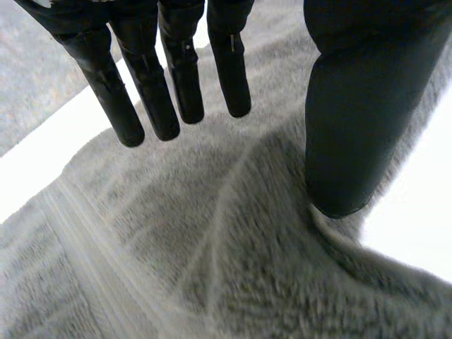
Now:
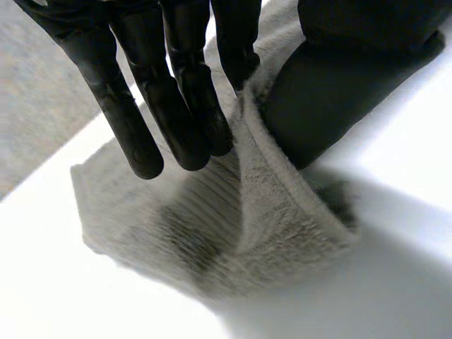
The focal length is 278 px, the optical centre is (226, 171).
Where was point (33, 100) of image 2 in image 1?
out of view
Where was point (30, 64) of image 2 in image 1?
out of view
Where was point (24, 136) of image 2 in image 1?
out of view
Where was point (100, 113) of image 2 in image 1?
[22, 140]
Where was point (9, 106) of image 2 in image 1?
out of view
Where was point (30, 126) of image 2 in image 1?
out of view
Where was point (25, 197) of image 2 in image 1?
out of view
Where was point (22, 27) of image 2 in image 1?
out of view
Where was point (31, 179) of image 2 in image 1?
out of view
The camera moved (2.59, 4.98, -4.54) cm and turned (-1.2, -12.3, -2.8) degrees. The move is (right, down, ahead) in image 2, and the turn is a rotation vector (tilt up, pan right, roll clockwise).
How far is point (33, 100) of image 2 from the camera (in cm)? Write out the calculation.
In image 1: out of view, so can't triangulate
Estimated depth ≈ 59.9 cm
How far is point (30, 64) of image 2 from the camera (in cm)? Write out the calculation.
In image 1: out of view, so can't triangulate
Estimated depth ≈ 57.9 cm
